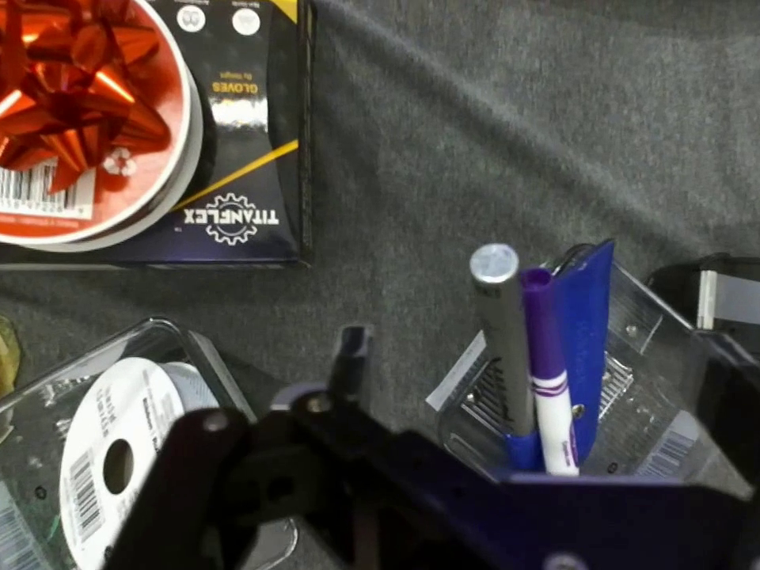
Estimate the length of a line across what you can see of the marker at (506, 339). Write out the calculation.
Real size ≈ 1.3 cm
Endpoints: (486, 342), (525, 337)
Apparent size = sqrt((525 - 486)^2 + (342 - 337)^2) = 39 px
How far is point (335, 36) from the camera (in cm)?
29.7
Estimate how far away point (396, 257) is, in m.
0.298
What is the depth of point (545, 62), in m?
0.312
